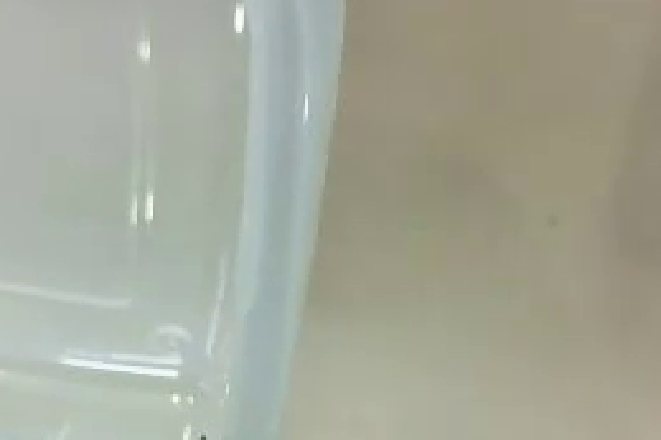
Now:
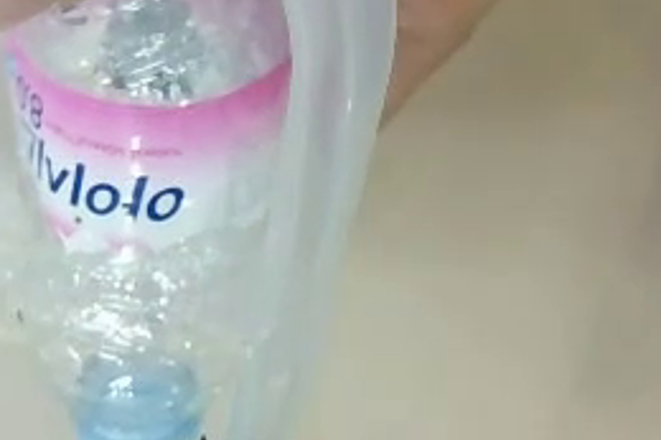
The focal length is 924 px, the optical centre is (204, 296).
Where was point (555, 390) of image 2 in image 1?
[636, 98]
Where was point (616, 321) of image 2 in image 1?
out of view
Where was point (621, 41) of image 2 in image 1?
out of view
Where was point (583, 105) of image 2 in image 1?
out of view
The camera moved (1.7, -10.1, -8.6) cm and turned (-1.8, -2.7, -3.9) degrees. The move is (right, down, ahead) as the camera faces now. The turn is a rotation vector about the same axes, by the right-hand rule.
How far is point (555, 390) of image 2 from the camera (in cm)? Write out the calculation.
Same point in image 1: (636, 98)
Lens distortion: too large to triangulate
Depth by eye ≈ 35.2 cm
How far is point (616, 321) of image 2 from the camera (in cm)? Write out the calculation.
Same point in image 1: out of view, so can't triangulate
Depth by eye ≈ 32.4 cm
